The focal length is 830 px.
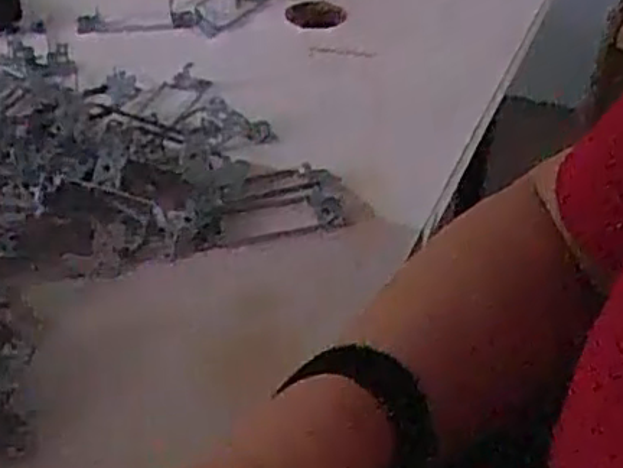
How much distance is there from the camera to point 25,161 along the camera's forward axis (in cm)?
53.8

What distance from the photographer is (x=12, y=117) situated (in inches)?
22.73

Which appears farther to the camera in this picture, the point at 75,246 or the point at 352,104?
the point at 352,104

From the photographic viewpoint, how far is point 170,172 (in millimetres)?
563

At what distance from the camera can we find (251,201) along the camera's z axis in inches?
21.86

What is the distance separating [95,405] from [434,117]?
0.40m

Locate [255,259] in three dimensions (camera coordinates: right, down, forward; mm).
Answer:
(-36, 16, 527)

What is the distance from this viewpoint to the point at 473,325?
398 millimetres

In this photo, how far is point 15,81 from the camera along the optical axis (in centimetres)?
66.8

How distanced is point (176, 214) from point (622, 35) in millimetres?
605

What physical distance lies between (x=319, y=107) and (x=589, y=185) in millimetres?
327

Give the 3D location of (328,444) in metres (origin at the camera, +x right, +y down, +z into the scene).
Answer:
(0.006, 0.071, 0.277)

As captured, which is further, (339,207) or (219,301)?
(339,207)

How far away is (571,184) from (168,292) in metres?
0.25

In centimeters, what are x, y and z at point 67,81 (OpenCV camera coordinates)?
(-20.1, -12.4, 68.2)

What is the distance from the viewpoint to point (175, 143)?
1.924 feet

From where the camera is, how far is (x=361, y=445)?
11.07 inches

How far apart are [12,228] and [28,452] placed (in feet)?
0.49

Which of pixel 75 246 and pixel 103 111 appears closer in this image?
pixel 75 246

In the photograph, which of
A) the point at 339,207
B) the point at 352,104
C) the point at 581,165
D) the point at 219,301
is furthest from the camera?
the point at 352,104

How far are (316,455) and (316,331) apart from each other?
227 mm

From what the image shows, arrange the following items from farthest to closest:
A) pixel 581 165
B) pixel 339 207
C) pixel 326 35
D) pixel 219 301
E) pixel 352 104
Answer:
1. pixel 326 35
2. pixel 352 104
3. pixel 339 207
4. pixel 219 301
5. pixel 581 165

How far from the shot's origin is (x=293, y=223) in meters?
0.55
